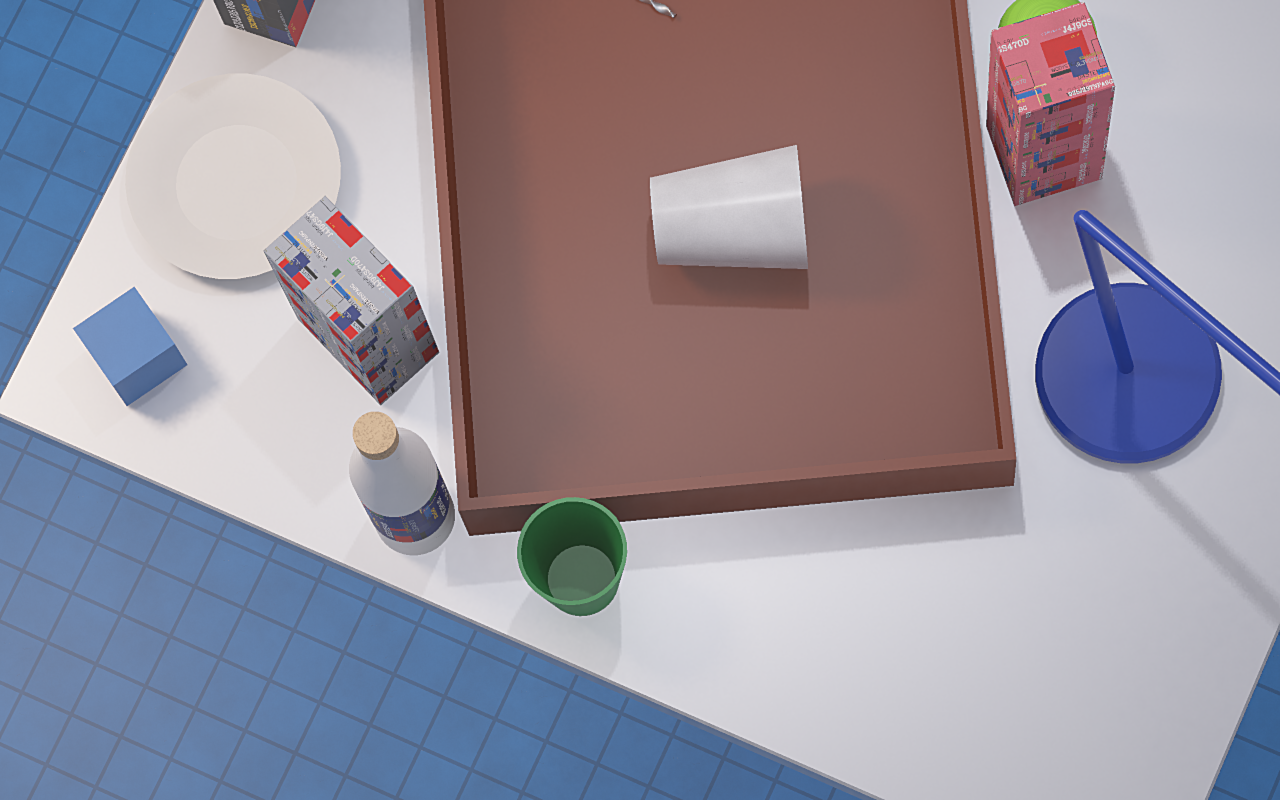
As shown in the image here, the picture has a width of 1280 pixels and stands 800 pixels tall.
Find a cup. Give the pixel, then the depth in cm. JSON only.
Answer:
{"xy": [573, 555], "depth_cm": 292.2}

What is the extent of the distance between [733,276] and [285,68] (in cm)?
38.2

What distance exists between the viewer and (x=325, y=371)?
297.7 centimetres

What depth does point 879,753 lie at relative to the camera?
9.421ft

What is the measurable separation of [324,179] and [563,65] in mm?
201

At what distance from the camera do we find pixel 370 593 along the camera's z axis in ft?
12.36

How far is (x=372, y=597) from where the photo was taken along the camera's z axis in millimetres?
3765

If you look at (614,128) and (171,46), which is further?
(171,46)

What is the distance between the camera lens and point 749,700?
9.476 ft

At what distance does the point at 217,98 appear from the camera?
3027 mm

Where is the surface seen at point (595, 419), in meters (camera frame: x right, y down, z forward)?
(-0.033, 0.014, 2.950)

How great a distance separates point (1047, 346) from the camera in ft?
9.60

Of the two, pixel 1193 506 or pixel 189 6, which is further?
pixel 189 6

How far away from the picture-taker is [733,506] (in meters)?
2.91

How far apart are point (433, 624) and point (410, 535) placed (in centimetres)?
88.5

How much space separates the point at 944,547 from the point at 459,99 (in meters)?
0.50

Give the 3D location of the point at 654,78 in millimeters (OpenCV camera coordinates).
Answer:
(11, -243, 3020)
